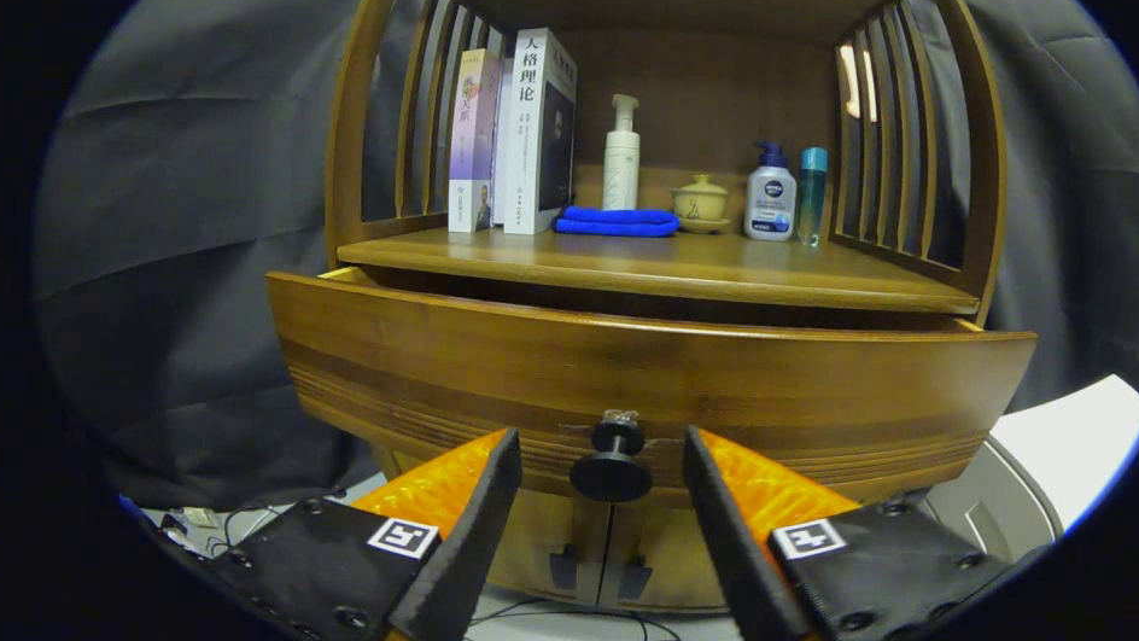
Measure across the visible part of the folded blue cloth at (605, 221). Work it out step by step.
True size ≈ 13.4 cm
Opposite edges: (557, 220), (680, 224)
Apparent size = √((680 − 557)² + (224 − 220)²) = 123 px
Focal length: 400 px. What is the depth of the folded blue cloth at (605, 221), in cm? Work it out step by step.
Depth = focal length × true size / apparent size = 400 × 13.4 / 123 = 43.6 cm
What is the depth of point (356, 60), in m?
0.239
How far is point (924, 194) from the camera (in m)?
0.281
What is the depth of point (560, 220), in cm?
42.5
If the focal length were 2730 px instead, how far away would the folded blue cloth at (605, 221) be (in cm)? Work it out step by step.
Depth = focal length × true size / apparent size = 2730 × 13.4 / 123 = 297.4 cm
